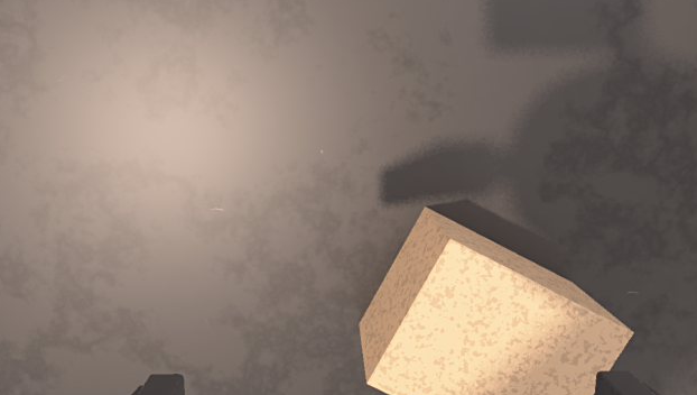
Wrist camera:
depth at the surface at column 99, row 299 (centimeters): 28.6
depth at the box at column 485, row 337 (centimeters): 23.3
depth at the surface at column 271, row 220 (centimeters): 28.1
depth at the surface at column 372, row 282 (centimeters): 29.0
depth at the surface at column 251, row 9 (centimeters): 25.8
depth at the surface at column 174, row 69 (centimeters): 26.2
